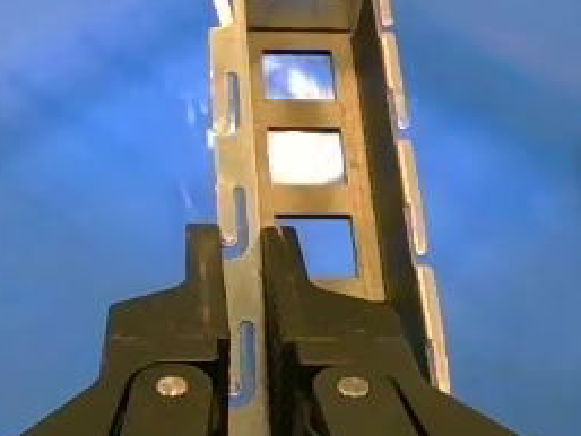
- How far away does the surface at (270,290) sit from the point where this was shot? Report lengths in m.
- 0.155 meters
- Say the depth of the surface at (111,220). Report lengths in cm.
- 29.1 centimeters
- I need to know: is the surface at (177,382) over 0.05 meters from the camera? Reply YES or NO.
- YES
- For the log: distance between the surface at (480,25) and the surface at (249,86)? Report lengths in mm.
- 184 millimeters
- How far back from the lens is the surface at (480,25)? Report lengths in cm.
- 35.6 centimeters
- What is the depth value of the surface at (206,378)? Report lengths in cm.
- 12.4 centimeters
